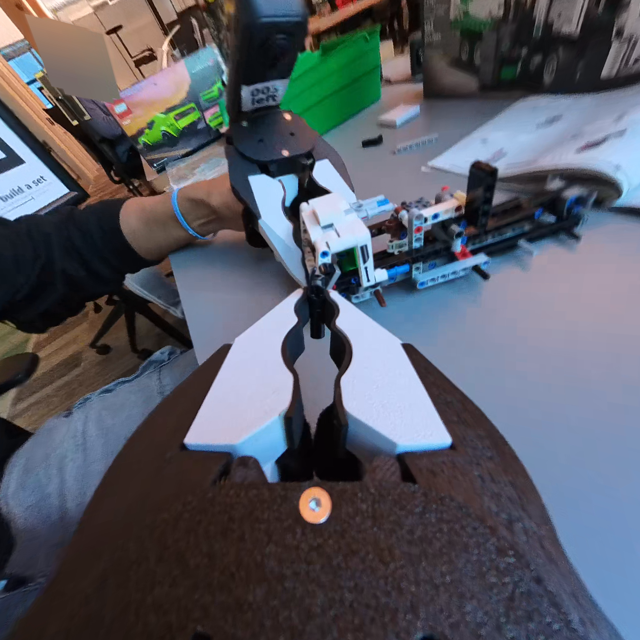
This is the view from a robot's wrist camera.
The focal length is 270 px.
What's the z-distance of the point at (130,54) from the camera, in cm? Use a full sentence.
The range from the camera to the point at (130,54) is 402.3 cm.
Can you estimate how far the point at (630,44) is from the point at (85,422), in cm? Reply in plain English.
Straight-line distance, the point at (85,422) to the point at (630,44): 79.2 cm.
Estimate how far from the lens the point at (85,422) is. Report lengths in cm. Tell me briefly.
The point at (85,422) is at a depth of 41.4 cm.
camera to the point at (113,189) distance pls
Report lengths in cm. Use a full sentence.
The image puts the point at (113,189) at a depth of 343.7 cm.
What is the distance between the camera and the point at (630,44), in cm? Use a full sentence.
The estimated depth of the point at (630,44) from the camera is 25.2 cm.
